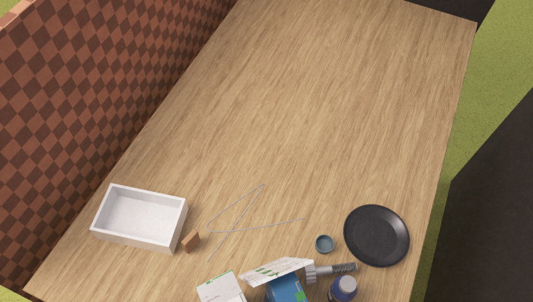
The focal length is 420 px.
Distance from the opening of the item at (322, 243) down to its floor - 18 millimetres
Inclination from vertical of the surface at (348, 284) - 90 degrees
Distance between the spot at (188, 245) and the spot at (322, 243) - 276 millimetres
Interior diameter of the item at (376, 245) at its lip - 137 millimetres
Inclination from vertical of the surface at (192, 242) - 1 degree
